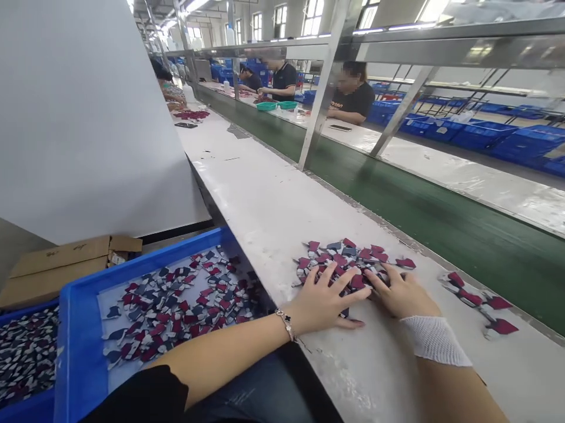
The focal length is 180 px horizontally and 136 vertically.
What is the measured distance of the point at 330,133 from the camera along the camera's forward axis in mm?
1209

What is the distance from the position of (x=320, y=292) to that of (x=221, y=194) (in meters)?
0.498

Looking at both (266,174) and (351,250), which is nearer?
(351,250)

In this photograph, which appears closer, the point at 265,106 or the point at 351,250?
the point at 351,250

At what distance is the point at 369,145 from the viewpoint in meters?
1.094

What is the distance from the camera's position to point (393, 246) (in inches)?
21.02

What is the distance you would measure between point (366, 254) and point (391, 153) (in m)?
0.891

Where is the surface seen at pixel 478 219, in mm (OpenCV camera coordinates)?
(659, 34, 711)

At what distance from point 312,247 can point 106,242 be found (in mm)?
1239

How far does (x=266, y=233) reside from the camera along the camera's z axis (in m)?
0.527

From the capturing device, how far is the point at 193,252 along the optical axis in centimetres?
66.1

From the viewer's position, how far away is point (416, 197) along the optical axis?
0.749 m

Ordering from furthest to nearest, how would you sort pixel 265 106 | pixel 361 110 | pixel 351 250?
1. pixel 361 110
2. pixel 265 106
3. pixel 351 250

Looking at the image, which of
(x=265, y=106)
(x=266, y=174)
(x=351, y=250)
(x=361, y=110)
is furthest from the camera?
(x=361, y=110)

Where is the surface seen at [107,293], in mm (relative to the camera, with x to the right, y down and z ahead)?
(-563, 352, 540)

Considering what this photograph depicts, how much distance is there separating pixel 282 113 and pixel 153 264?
1.710 m

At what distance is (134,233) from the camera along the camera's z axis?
1.074 m

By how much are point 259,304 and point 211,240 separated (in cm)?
31.9

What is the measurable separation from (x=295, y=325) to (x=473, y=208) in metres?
0.843

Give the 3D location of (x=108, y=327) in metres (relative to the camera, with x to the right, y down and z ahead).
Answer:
(-0.495, 0.439, 0.481)

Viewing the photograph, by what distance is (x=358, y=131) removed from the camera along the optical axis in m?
1.323

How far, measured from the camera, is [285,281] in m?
0.427
